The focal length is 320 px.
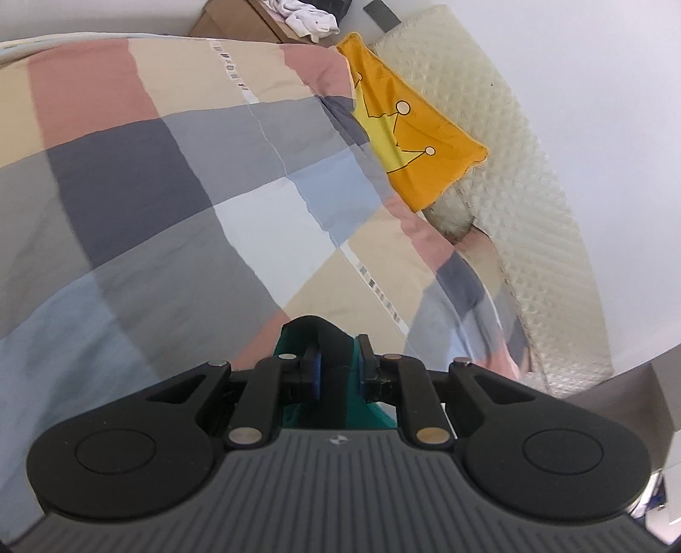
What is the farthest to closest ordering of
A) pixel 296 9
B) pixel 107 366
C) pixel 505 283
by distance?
pixel 505 283
pixel 296 9
pixel 107 366

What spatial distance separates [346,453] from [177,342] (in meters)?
0.295

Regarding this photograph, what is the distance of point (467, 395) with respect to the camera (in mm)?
77

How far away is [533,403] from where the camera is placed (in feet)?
0.214

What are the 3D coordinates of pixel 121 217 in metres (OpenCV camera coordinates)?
(-0.240, -0.055, 0.285)

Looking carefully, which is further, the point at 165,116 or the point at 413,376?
the point at 165,116

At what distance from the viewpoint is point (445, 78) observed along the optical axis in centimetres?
96.1

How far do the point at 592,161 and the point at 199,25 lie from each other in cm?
160.8

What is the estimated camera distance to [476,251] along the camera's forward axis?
1.036m

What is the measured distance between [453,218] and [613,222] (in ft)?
2.341

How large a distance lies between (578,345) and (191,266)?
58.33 inches

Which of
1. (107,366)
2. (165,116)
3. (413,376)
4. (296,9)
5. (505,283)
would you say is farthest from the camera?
(505,283)

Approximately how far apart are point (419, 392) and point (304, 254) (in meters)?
0.440

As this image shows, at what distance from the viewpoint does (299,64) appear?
2.365 feet

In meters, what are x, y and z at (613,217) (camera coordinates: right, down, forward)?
(1.099, -0.203, 0.931)

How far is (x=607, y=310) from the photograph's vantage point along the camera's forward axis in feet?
3.443

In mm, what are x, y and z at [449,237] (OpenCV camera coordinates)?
(404, -115, 1149)

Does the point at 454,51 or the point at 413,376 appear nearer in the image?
the point at 413,376

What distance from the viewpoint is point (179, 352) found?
0.291m

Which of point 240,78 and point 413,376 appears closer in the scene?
point 413,376

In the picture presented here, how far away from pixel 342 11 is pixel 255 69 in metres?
0.767

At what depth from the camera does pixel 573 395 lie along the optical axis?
3.900 feet

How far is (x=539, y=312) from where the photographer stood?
1125 millimetres
